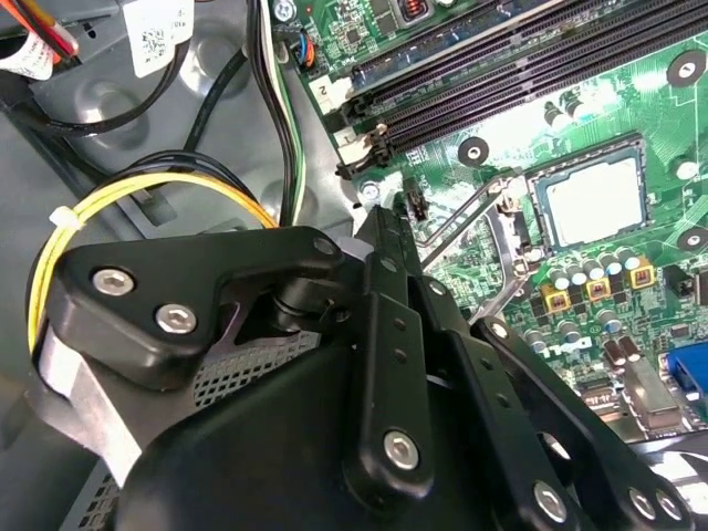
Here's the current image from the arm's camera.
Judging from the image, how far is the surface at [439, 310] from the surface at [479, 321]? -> Roughly 14 mm.
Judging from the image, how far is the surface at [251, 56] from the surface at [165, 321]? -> Roughly 115 mm.
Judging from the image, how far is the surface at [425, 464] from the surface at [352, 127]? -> Roughly 133 mm.
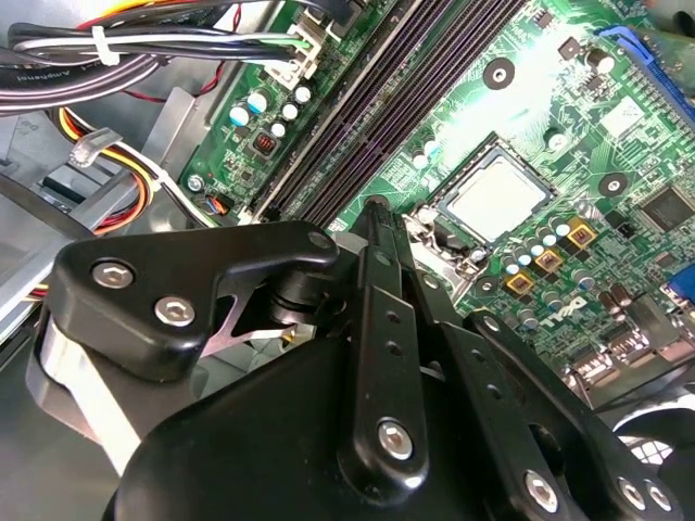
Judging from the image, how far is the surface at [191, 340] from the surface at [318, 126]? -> Roughly 111 mm.
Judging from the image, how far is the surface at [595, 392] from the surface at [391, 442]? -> Roughly 230 mm.
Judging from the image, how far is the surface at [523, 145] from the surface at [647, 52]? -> Roughly 52 mm.
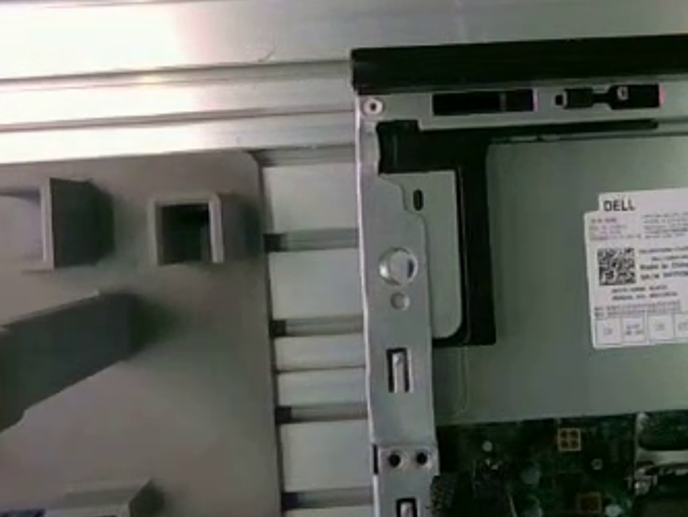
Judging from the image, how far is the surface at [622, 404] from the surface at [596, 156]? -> Roughly 69 mm.
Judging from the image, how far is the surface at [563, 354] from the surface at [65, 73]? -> Roughly 277 mm.
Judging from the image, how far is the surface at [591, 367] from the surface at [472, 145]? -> Roughly 69 mm.
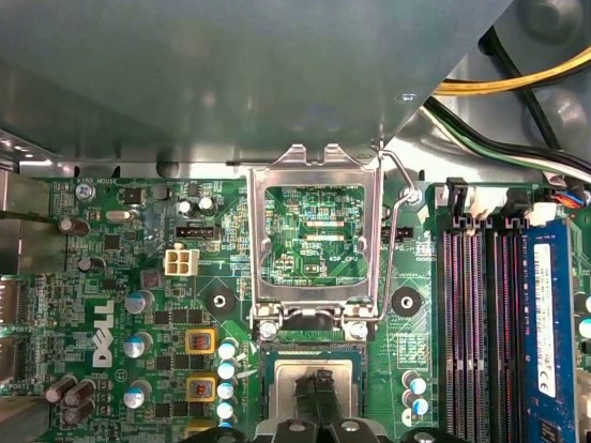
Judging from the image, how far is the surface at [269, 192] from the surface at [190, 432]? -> Roughly 99 mm.
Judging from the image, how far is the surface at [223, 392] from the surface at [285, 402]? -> Roughly 24 mm.
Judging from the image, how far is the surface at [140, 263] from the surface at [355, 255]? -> Roughly 88 mm.
